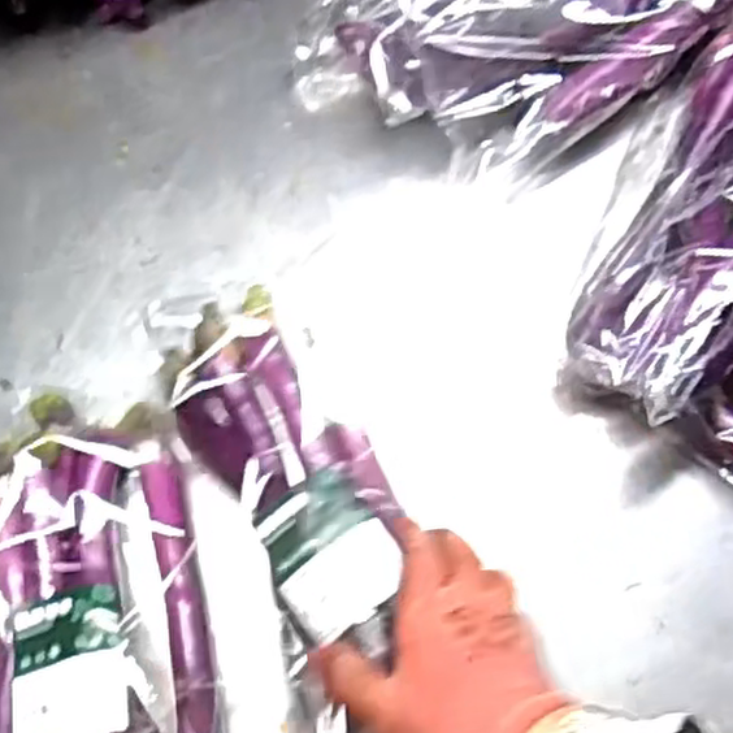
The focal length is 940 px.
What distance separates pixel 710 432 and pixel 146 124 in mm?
435

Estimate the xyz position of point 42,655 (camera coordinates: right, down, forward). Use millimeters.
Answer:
(-167, 150, 477)

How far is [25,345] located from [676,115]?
0.453 meters

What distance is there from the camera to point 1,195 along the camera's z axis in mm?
655

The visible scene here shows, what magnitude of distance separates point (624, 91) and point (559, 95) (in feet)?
0.161

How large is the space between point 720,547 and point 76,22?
1.914ft

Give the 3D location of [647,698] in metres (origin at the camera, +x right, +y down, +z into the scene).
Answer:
(0.158, 0.187, 0.510)

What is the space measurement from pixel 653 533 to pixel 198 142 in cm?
40.5

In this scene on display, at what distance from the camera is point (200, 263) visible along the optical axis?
63.6cm

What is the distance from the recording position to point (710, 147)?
0.559 meters

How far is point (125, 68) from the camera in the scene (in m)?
0.701

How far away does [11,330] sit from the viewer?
2.032 ft

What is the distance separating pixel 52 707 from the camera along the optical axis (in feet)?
1.519

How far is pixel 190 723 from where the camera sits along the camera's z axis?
1.625 ft

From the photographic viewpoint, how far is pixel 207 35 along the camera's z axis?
709 mm

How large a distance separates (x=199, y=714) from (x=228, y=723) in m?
0.030

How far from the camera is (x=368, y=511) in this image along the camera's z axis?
49.3cm

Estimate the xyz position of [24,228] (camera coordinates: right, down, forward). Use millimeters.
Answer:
(-230, -91, 646)
